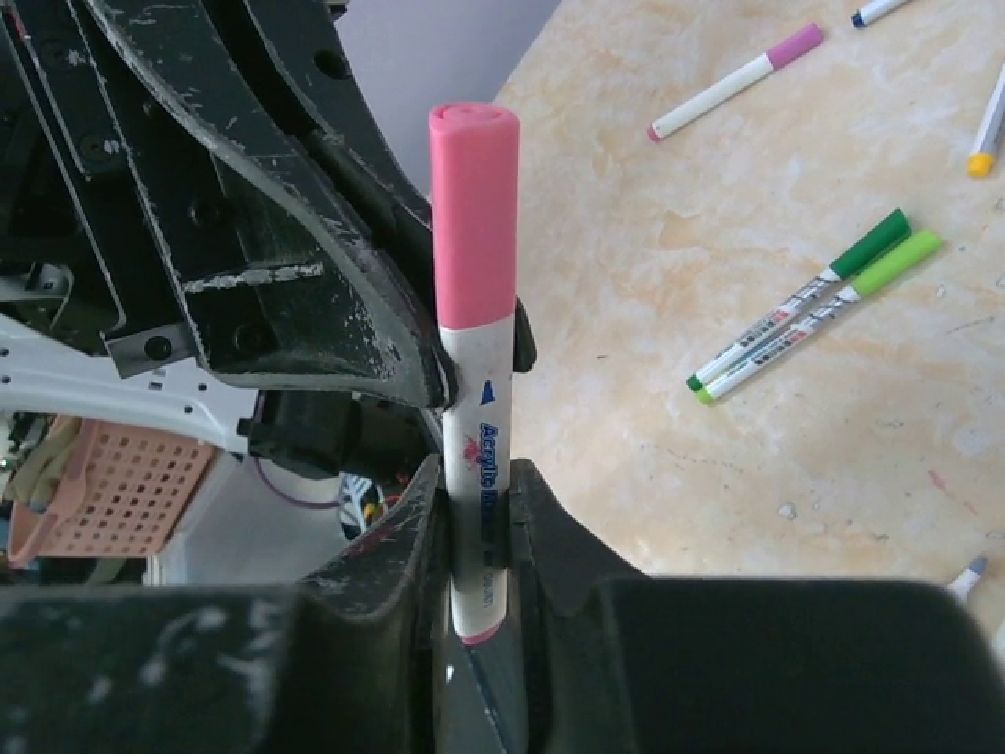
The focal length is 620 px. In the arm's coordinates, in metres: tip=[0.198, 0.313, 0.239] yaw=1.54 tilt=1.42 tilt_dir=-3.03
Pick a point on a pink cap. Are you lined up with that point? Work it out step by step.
Pink cap: pixel (473, 137)
Where the gripper would land if it went straight down: (809, 585)
Offset right in the image ≈ 0.057 m, ignoring height (the point only appears left of the landing spot because of the viewpoint)
Offset up in the image ≈ 0.015 m
Image right, in the arm's axes = (cos(yaw), sin(yaw)) = (cos(1.54), sin(1.54)) = (0.031, 1.000)
Image up, in the arm's axes = (-sin(yaw), cos(yaw)) = (-1.000, 0.031)
Move = offset right × image right + offset up × image up = 0.057 × (0.031, 1.000) + 0.015 × (-1.000, 0.031) = (-0.013, 0.057) m
Target = tip + move = (0.198, 0.313) + (-0.013, 0.057) = (0.185, 0.370) m
Distance to move = √((-0.013)² + 0.057²) = 0.058 m
Lined up (within 0.02 m)? 0.058 ≥ 0.02, so no
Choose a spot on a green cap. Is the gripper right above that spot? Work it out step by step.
Green cap: pixel (891, 231)
Where the gripper would land if it went straight down: (809, 585)
Offset right in the image ≈ 0.083 m
Offset up in the image ≈ 0.161 m
Image right, in the arm's axes = (cos(yaw), sin(yaw)) = (cos(1.54), sin(1.54)) = (0.031, 1.000)
Image up, in the arm's axes = (-sin(yaw), cos(yaw)) = (-1.000, 0.031)
Move = offset right × image right + offset up × image up = 0.083 × (0.031, 1.000) + 0.161 × (-1.000, 0.031) = (-0.158, 0.088) m
Target = tip + move = (0.198, 0.313) + (-0.158, 0.088) = (0.040, 0.401) m
Distance to move = √((-0.158)² + 0.088²) = 0.181 m
Lined up (within 0.02 m)? 0.181 ≥ 0.02, so no
